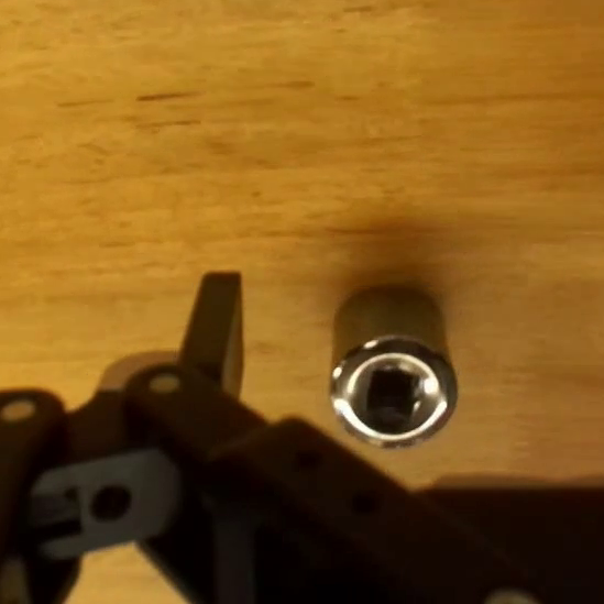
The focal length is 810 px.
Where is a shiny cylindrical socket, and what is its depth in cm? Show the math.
Position in the image: (392, 371)
Edge pixels: (393, 286), (393, 447)
Apparent size = 447 - 286 = 161 px
True size ≈ 3.6 cm
Distance from the camera = focal length × true size / apparent size = 810 × 3.6 / 161 = 18.1 cm
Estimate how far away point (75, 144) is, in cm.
18.4
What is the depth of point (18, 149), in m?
0.18
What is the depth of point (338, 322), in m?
0.19
